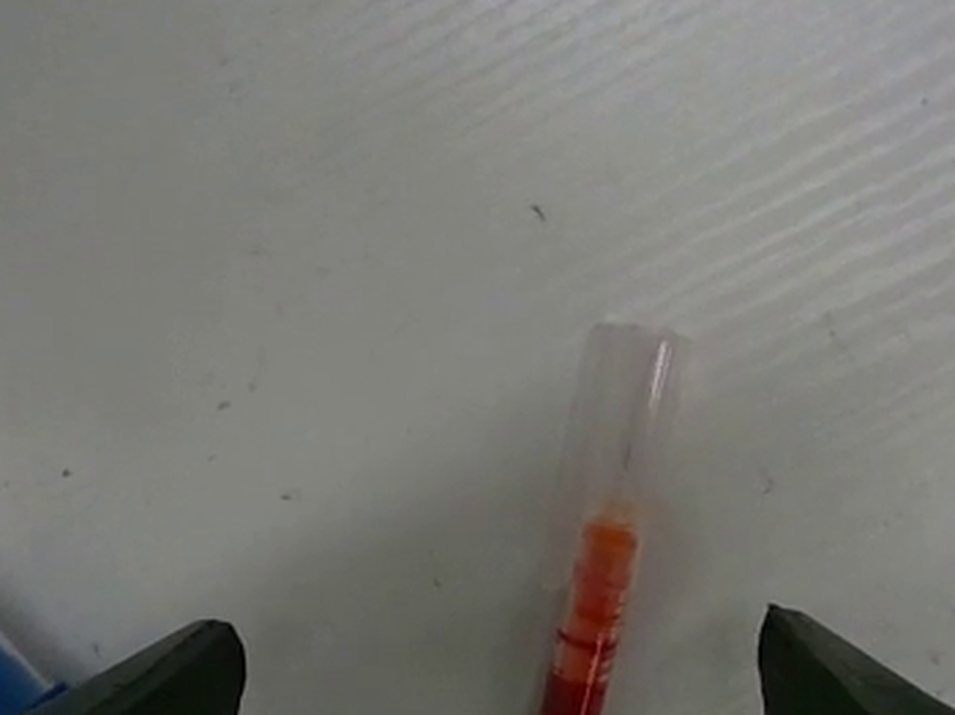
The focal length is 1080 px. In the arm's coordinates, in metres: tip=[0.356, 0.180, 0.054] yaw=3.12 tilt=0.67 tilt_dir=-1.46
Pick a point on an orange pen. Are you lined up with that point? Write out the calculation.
Orange pen: at (620, 421)
Spot straight below the gripper: (522, 584)
Error right in the image: about 0.015 m
Error up in the image: about 0.026 m
Image right, in the arm's axes = (cos(yaw), sin(yaw)) = (cos(3.12), sin(3.12)) = (-1.000, 0.022)
Image up, in the arm's axes = (-sin(yaw), cos(yaw)) = (-0.022, -1.000)
Move = error right * image right + error up * image up = 0.015 * (-1.000, 0.022) + 0.026 * (-0.022, -1.000) = (-0.016, -0.026) m
Goal = tip + move = (0.356, 0.180) + (-0.016, -0.026) = (0.340, 0.154) m
Length of the move = sqrt((-0.016)^2 + (-0.026)^2) = 0.031 m
Lined up (within 0.02 m)? 0.031 >= 0.02, so no
